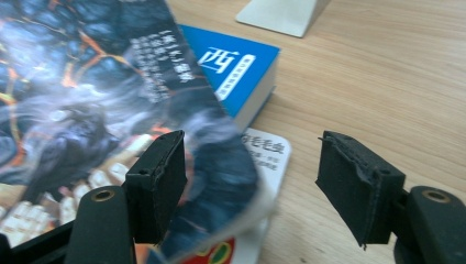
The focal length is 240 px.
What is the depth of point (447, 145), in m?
0.161
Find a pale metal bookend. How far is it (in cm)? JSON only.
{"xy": [285, 17], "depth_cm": 26.3}
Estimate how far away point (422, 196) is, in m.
0.061
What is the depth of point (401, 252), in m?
0.062
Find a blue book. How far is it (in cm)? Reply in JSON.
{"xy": [236, 59], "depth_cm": 16.6}
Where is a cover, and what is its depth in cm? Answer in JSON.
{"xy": [103, 85], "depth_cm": 14.6}
